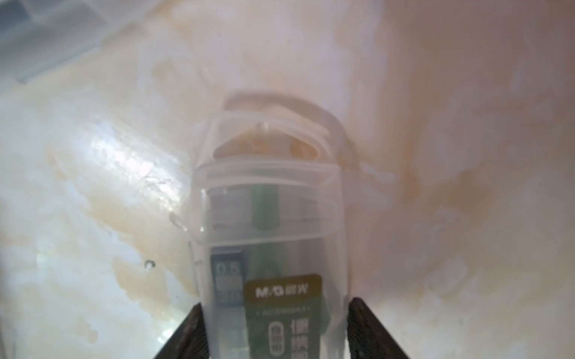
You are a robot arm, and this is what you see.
foreground pick, the spot at pixel 491,205 vs the spot at pixel 305,57: The spot at pixel 305,57
the spot at pixel 515,310 depth: 4.3 inches
viewer distance to the spot at pixel 14,251: 3.0 inches
the spot at pixel 51,147 depth: 2.6 inches
the spot at pixel 0,315 camera depth: 3.3 inches
